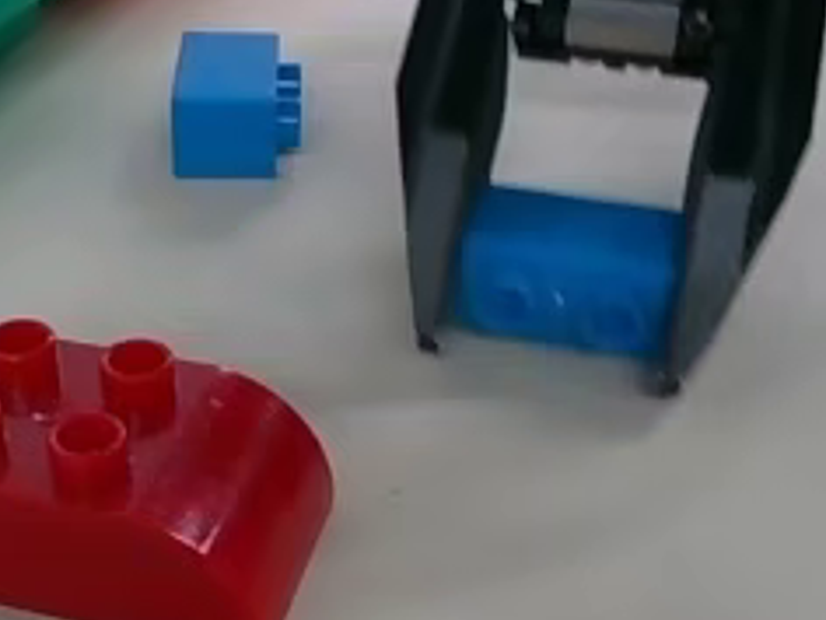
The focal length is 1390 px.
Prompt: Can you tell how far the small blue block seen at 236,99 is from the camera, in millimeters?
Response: Around 238 mm

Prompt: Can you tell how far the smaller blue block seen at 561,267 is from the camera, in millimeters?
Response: Around 199 mm

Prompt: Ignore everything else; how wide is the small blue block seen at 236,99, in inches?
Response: Around 0.9 in

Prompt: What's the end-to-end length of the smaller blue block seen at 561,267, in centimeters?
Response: Around 3.1 cm

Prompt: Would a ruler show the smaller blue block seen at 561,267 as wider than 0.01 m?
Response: Yes

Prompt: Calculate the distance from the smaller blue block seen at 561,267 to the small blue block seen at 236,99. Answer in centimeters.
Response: Around 7.2 cm

